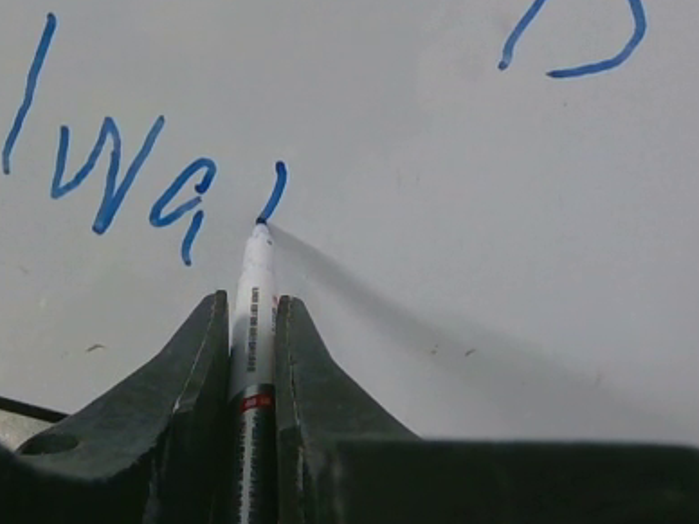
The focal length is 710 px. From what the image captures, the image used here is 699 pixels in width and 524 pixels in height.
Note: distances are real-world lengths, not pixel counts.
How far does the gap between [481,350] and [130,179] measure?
0.118m

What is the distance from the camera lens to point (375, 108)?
0.186 metres

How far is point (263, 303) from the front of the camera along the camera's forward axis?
0.505ft

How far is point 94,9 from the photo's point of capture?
173 mm

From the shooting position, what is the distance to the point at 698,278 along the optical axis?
21.1 centimetres

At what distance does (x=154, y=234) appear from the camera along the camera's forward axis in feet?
0.678

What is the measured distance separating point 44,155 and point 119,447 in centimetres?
14.6

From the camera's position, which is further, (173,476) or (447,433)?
(447,433)

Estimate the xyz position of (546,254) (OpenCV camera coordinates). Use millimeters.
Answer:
(56, -2, 208)

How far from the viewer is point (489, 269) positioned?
0.691 feet

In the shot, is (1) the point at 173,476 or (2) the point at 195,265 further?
(2) the point at 195,265

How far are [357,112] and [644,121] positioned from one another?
73mm

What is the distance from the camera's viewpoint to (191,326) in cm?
12.3

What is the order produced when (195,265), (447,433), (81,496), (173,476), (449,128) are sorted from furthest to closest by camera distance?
(447,433) → (195,265) → (449,128) → (173,476) → (81,496)

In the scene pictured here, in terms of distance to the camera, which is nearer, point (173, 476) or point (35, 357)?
point (173, 476)

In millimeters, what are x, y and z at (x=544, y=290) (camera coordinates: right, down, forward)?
(57, 8, 214)

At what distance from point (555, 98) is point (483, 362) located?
0.282 feet

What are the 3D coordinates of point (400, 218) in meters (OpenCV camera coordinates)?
(0.014, -0.012, 0.202)

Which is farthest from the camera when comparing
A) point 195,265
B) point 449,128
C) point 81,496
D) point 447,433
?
point 447,433

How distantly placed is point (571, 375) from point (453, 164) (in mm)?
82

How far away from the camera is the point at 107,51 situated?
178 millimetres

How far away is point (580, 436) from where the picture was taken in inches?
9.54

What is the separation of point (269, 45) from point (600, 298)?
0.120m
